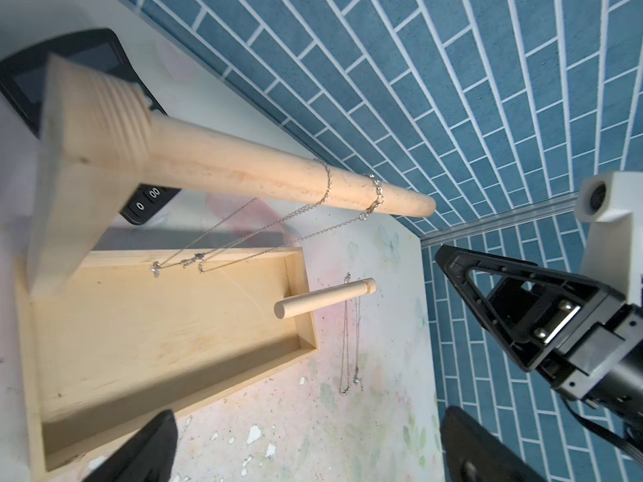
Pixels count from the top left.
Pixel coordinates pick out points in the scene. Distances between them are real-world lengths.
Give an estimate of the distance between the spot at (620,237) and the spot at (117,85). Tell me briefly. Best guess: 278 mm.
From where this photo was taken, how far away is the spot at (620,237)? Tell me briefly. 190 mm.
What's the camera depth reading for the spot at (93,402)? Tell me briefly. 217 mm.
